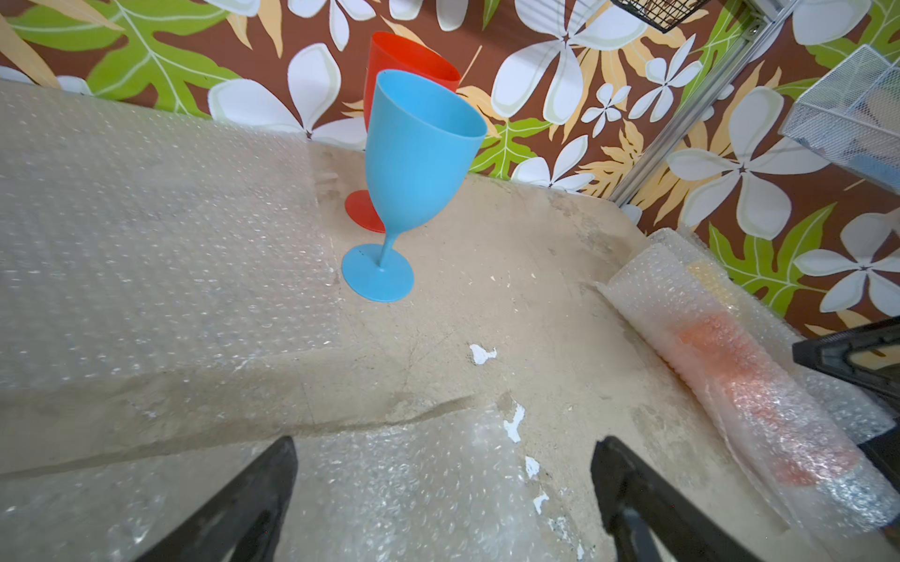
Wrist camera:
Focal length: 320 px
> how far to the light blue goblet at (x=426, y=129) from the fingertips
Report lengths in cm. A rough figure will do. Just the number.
16
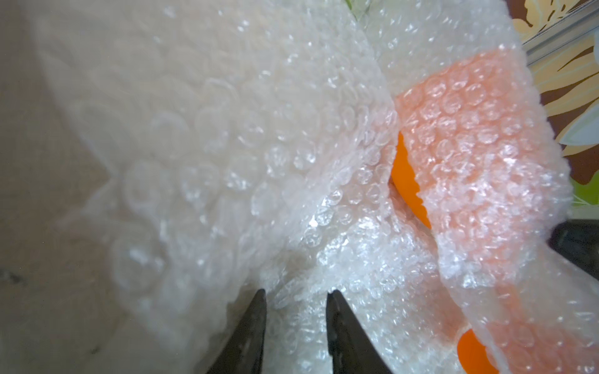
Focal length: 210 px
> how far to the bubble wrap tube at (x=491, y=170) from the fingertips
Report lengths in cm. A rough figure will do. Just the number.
12
